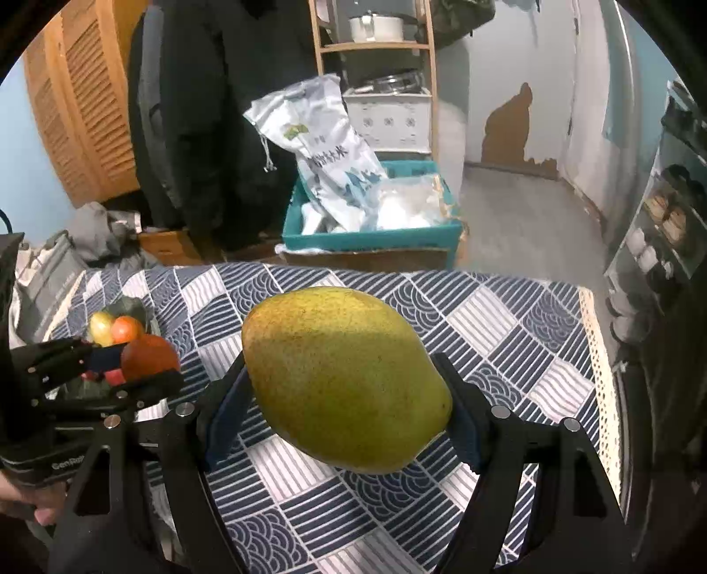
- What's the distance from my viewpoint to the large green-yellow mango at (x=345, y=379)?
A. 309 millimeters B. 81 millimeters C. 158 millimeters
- B.
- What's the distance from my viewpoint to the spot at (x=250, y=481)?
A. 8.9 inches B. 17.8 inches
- A.
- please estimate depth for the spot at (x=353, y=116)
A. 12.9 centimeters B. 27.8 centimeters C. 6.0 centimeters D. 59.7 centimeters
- D.
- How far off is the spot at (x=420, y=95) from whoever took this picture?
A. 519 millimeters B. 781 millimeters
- A.
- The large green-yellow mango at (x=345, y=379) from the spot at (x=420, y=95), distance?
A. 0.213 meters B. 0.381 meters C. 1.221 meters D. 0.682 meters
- D.
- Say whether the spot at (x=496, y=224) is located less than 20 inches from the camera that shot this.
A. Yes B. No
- B.
